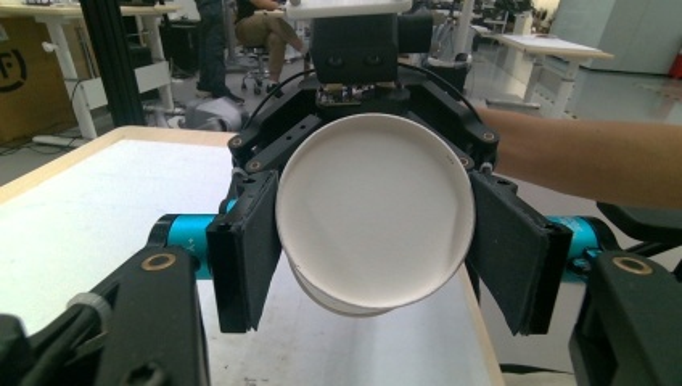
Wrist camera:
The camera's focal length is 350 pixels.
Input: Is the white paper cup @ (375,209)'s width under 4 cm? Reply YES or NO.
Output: NO
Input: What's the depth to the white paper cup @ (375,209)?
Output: Maybe 9.1 cm.
